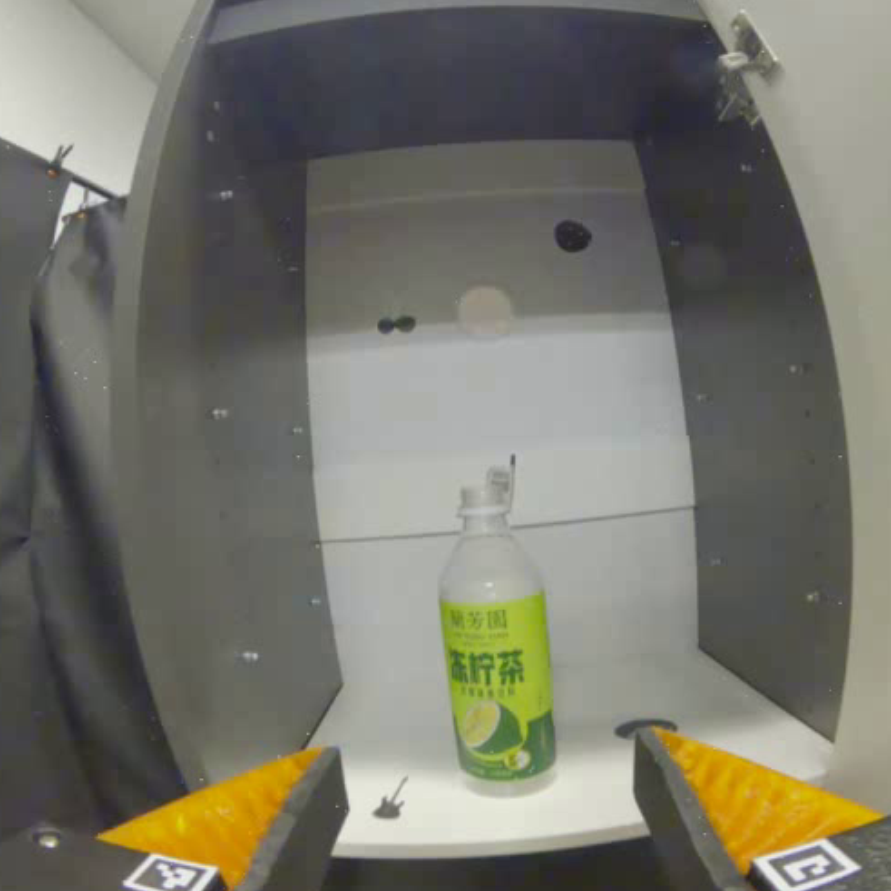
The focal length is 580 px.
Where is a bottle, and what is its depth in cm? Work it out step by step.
Position in the image: (494, 592)
Edges: (444, 634), (545, 625)
Size in the image = √((545 - 444)² + (634 - 625)²) = 101 px
True size ≈ 6.5 cm
Distance = focal length · true size / size in the image = 580 · 6.5 / 101 = 37.3 cm
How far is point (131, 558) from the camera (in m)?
0.25
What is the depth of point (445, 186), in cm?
62.1
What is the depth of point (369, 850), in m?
0.29
